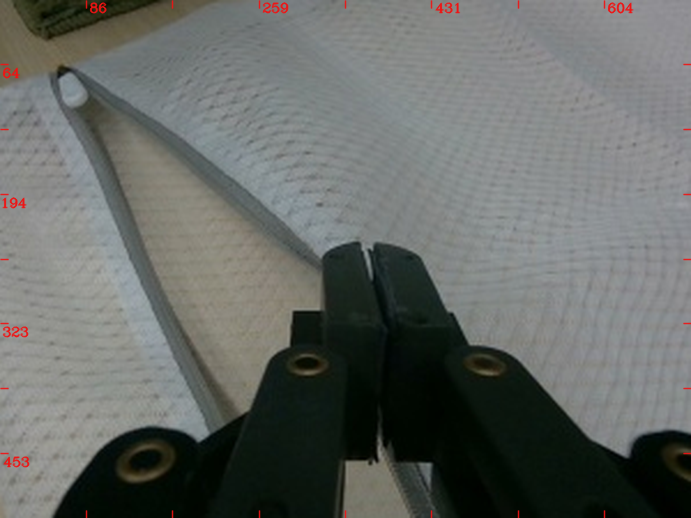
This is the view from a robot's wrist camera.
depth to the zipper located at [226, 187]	0.21 m
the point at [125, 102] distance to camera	0.23 m
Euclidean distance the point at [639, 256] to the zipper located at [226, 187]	0.18 m
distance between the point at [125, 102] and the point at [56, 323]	0.11 m
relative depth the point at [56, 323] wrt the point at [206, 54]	-0.07 m
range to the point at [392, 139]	0.24 m
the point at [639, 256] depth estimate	0.22 m
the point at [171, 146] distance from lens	0.22 m
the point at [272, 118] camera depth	0.23 m
